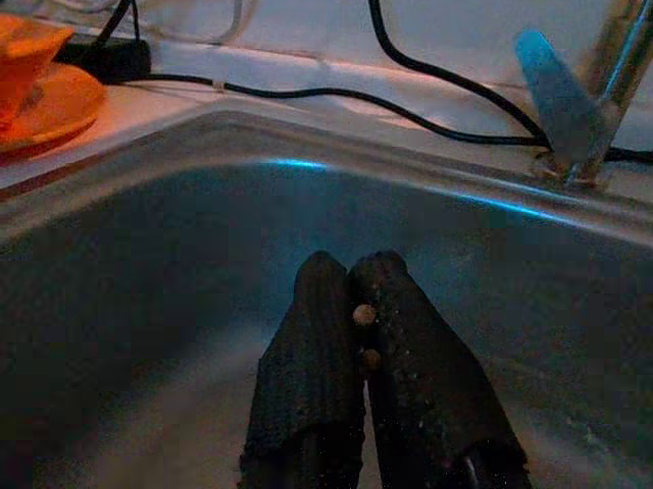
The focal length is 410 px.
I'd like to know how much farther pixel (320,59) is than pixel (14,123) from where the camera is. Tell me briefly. From the viewpoint, pixel (320,59) is farther than pixel (14,123) by approximately 0.075 metres.
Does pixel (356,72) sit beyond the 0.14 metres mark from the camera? yep
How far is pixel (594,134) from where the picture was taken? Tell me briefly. From where the picture was taken, pixel (594,134) is about 0.205 metres away.
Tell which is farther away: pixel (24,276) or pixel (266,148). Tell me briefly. As for pixel (24,276) and pixel (266,148), the farther away is pixel (266,148).
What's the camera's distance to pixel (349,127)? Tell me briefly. Pixel (349,127) is at a depth of 0.317 metres.
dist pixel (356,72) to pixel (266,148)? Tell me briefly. Straight-line distance, pixel (356,72) to pixel (266,148): 0.108 metres.
